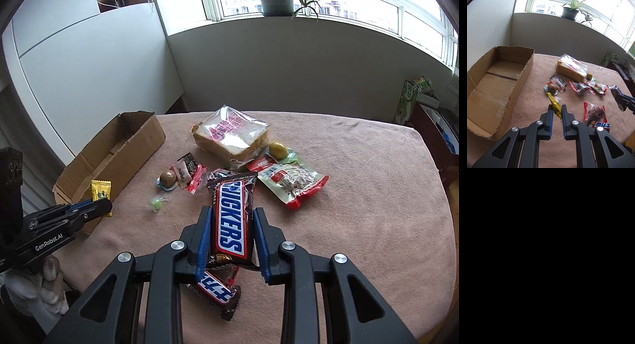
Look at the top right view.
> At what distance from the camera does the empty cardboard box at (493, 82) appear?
192 mm or so.
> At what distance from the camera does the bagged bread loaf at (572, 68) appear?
255 mm or so.
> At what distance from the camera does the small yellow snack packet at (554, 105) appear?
110 mm or so.
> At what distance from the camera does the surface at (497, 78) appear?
205 mm or so.
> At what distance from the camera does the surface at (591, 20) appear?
399 mm or so.
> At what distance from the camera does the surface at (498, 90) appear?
182 mm or so.
